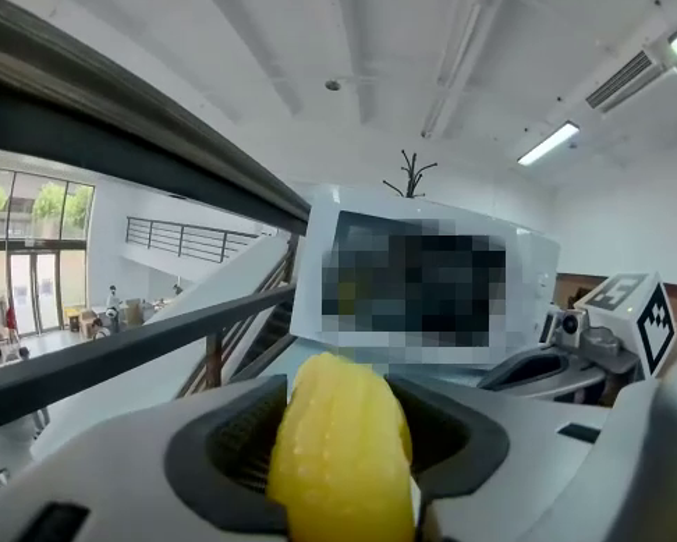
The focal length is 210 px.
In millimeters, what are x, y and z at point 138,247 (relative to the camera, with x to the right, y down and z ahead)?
(-5702, -699, 4612)

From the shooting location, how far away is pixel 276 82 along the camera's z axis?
9.214 feet

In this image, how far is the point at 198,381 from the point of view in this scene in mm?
1811

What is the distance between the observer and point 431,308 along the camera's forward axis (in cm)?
30.8

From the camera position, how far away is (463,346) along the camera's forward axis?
0.302 meters

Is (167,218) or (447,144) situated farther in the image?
(167,218)

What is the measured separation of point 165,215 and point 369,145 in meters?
5.494

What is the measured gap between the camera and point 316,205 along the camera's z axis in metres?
0.312

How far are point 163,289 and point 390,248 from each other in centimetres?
761.9

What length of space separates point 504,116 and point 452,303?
381.4cm

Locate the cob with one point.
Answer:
[339,477]

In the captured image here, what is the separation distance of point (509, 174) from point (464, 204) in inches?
45.27

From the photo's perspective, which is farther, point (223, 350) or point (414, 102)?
point (414, 102)

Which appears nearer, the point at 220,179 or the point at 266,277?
the point at 220,179

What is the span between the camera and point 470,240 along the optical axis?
0.957 feet

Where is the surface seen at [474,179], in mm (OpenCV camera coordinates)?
(2539, -1721, 3377)

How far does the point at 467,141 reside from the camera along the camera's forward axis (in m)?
3.193

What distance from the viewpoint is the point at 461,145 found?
10.978 feet
